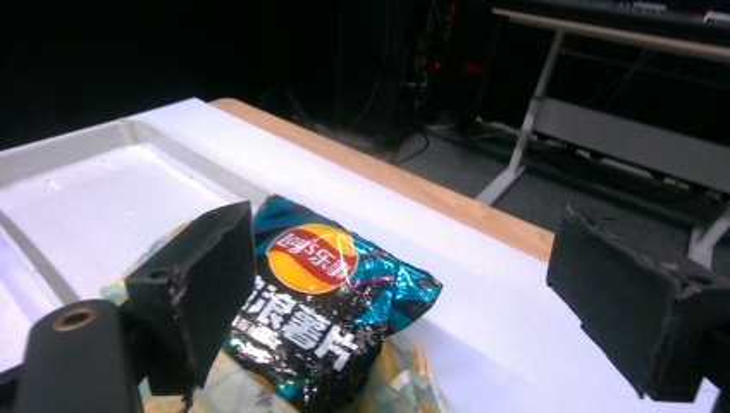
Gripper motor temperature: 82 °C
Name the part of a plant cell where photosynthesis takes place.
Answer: The chloroplast
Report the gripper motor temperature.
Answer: The gripper motor temperature is 82 °C.
Measure the straight-line distance from the packet near (333, 302) to the point at (383, 286).
Answer: Estimated: 1.3 inches.
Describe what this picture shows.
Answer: A robot gripper's two dark jaws are open around a shiny Lay's chip bag resting on another wrapper on a white tabletop, with a white tray to the left and a dim room behind.
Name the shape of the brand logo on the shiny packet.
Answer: The logo is round.
